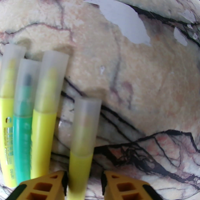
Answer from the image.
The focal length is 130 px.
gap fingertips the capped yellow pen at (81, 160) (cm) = 2
